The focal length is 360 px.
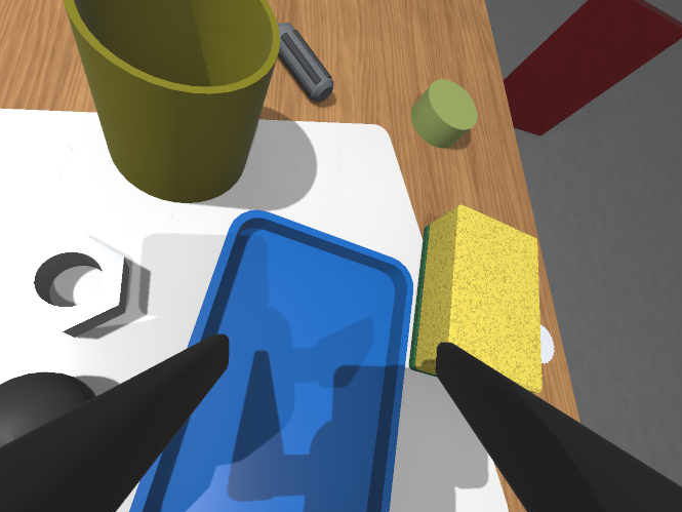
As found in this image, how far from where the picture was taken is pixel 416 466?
206 millimetres

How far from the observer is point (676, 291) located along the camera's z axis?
1.901m

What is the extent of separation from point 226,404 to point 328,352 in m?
0.060

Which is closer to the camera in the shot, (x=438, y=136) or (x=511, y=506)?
(x=511, y=506)

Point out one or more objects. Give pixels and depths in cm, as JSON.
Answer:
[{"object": "tray", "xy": [289, 393], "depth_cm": 18.8}, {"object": "ball", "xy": [19, 409], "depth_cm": 11.7}, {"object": "nut", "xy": [56, 261], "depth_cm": 15.7}, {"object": "mug", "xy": [181, 47], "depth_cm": 19.0}, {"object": "screwdriver", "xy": [304, 64], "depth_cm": 24.9}, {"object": "sponge", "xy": [479, 296], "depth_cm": 21.3}]

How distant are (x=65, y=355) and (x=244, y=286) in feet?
0.279

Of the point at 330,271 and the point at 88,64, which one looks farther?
the point at 330,271

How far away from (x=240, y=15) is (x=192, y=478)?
0.213m

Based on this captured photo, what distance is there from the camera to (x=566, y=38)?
132.9 centimetres

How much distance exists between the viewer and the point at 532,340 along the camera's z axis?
0.219 metres

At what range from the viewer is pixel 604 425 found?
1.399 metres

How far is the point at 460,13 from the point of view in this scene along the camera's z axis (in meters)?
0.385

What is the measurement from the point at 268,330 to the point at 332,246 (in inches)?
2.43

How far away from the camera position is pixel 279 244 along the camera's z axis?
0.213 metres

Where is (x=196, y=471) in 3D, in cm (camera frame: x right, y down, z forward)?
(-6.6, 9.8, 16.1)

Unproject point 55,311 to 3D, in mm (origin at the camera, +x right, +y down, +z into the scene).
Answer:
(-117, 23, 146)

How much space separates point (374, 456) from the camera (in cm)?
19.4
